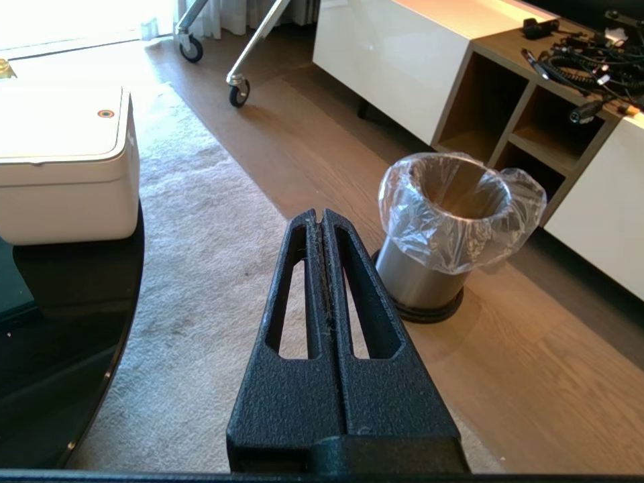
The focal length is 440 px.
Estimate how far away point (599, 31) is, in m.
1.136
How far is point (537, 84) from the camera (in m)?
0.944
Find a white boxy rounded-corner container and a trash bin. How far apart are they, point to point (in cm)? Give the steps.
White boxy rounded-corner container: pixel (43, 153), depth ≈ 39.2 cm
Trash bin: pixel (479, 232), depth ≈ 75.9 cm
Gap across the image ≈ 55.8 cm
Depth gap = 75.9 - 39.2 = 36.7 cm
Straight-line distance = √(gap across the image² + depth gap²) = √(55.8² + 36.7²) = 66.8 cm
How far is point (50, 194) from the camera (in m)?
0.418
